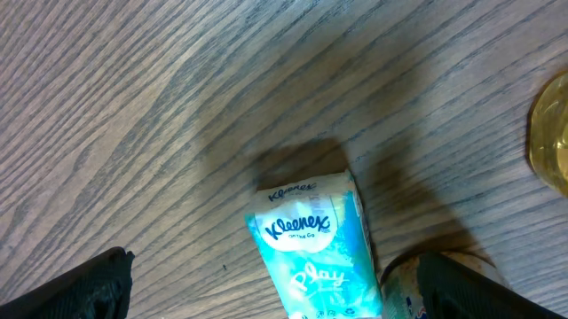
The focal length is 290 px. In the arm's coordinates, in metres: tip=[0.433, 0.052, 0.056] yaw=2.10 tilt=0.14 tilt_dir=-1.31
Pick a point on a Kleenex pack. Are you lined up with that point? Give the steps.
Kleenex pack: pixel (304, 220)
Going straight down, the gripper lands at: (292, 205)
Offset right in the image ≈ 0.006 m
Offset up in the image ≈ -0.006 m
Image right, in the arm's axes = (cos(yaw), sin(yaw)) = (cos(2.10), sin(2.10)) = (-0.505, 0.863)
Image up, in the arm's axes = (-sin(yaw), cos(yaw)) = (-0.863, -0.505)
Move = offset right · image right + offset up · image up = 0.006 · (-0.505, 0.863) + (-0.006) · (-0.863, -0.505) = (0.002, 0.008) m
Goal = tip + move = (0.433, 0.052) + (0.002, 0.008) = (0.435, 0.060) m
Length of the move = √(0.002² + 0.008²) = 0.008 m
Lined up (within 0.02 m)? 0.008 < 0.02, so yes
